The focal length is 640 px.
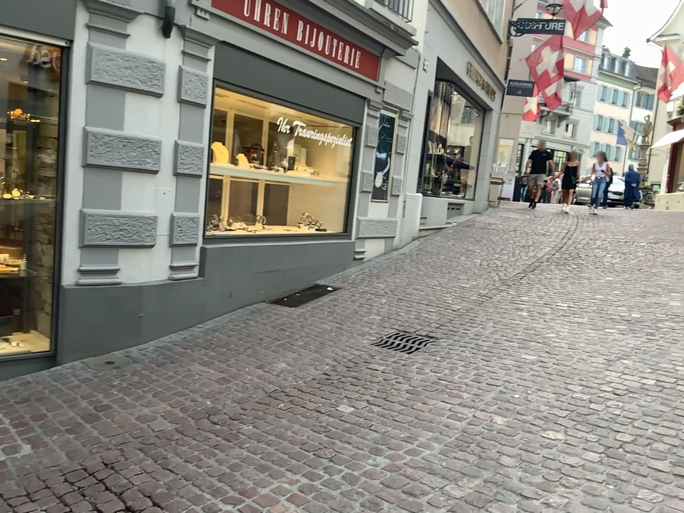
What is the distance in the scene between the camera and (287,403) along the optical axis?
147 inches

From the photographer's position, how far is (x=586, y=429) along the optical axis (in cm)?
336

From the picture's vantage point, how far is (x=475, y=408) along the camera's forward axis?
3652 millimetres

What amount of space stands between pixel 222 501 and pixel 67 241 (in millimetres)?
2405

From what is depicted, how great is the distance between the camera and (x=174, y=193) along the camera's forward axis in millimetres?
4893

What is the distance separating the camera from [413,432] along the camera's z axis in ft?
10.9

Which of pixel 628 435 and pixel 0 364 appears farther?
pixel 0 364

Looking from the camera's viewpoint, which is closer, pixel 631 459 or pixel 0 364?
pixel 631 459

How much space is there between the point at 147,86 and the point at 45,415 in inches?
91.7

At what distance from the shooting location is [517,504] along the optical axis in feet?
8.50

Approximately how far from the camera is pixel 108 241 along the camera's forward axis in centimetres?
447

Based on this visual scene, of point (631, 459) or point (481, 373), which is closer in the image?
point (631, 459)

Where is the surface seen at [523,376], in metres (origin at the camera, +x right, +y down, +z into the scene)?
(1.22, 0.80, 4.28)

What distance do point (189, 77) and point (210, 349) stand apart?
208 centimetres

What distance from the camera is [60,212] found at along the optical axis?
4337 mm

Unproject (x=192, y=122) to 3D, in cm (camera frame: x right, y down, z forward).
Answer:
(-117, -105, 499)

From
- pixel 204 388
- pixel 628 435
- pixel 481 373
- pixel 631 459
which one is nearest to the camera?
pixel 631 459

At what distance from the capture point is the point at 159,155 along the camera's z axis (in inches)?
185

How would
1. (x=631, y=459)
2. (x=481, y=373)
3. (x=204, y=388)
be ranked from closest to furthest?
(x=631, y=459) → (x=204, y=388) → (x=481, y=373)

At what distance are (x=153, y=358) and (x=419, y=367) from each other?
1.86 m

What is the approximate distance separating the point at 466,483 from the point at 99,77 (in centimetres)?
342

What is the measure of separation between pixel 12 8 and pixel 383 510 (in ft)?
11.7

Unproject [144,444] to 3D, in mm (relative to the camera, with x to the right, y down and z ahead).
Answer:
(-1001, 954, 3197)
